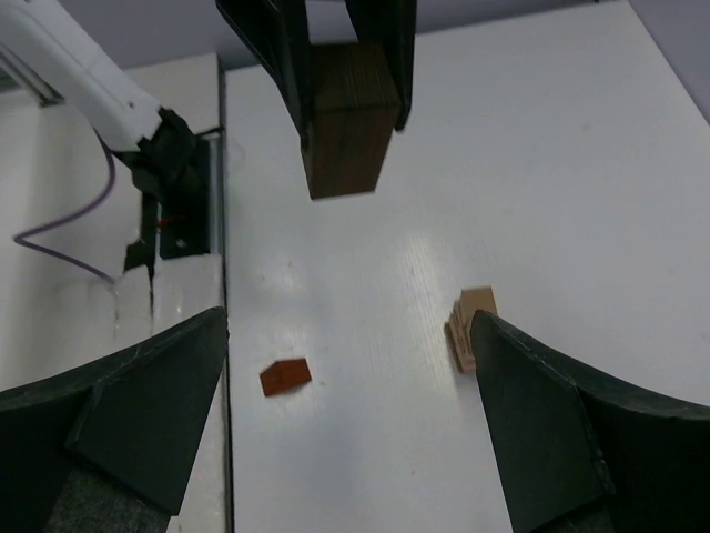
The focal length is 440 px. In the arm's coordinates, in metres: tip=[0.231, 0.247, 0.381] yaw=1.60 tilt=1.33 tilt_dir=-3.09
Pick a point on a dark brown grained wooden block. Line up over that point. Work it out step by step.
Dark brown grained wooden block: pixel (356, 102)
Spot straight below the gripper: (391, 426)
Gap right in the picture ≈ 0.007 m (measured in the arm's xy plane; from this camera angle, the point appears left of the landing spot)
Gap up in the picture ≈ 0.061 m
Picture right, in the arm's axes = (cos(yaw), sin(yaw)) = (cos(1.60), sin(1.60)) = (-0.029, 1.000)
Picture up, in the arm's axes = (-sin(yaw), cos(yaw)) = (-1.000, -0.029)
Move = gap right * picture right + gap up * picture up = 0.007 * (-0.029, 1.000) + 0.061 * (-1.000, -0.029) = (-0.061, 0.005) m
New position = tip + move = (0.231, 0.247) + (-0.061, 0.005) = (0.170, 0.252) m
Distance to move = sqrt((-0.061)^2 + 0.005^2) = 0.061 m
Lined up before the move (within 0.02 m)? 0.061 >= 0.02, so no
